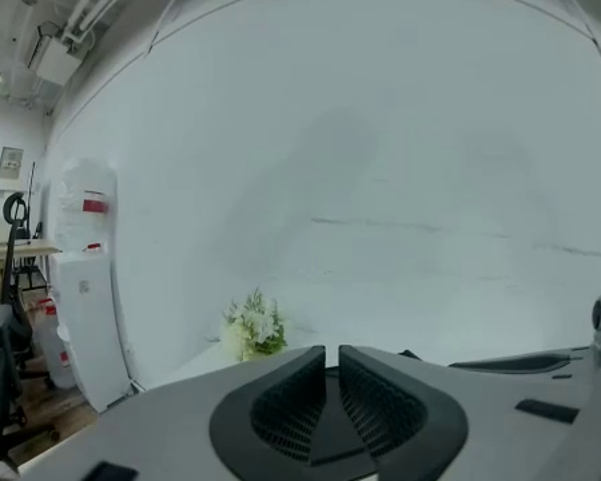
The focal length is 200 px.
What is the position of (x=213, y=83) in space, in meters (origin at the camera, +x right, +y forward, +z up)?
(-0.334, 0.621, 0.570)

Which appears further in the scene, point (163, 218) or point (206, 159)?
point (163, 218)

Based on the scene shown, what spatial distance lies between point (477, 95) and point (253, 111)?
0.64 meters

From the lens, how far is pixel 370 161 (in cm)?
45.3

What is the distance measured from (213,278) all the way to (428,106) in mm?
781

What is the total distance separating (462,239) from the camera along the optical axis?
1.250ft

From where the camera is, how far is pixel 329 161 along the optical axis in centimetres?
48.8

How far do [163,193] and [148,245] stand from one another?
217mm

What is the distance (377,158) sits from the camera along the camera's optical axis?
0.45 meters

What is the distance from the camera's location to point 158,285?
718mm

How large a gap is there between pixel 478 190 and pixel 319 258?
1.415 ft

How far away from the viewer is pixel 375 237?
1.486 feet

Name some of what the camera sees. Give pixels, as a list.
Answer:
- white cabinet [86, 286]

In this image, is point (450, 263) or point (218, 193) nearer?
point (450, 263)

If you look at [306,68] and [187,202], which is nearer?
[306,68]

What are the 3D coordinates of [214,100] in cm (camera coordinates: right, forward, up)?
(-31.0, 61.5, 48.3)

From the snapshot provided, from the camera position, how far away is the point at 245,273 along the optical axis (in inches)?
22.56

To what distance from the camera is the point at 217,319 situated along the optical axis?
61.6 cm
